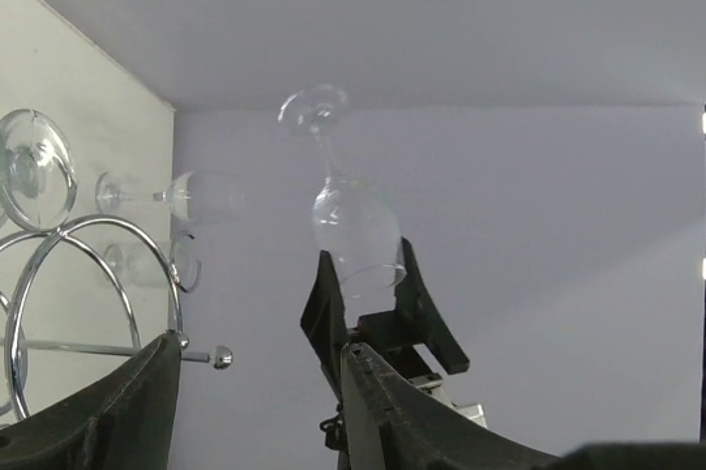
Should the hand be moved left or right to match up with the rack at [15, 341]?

left

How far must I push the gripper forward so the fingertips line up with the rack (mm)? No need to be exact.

54 mm

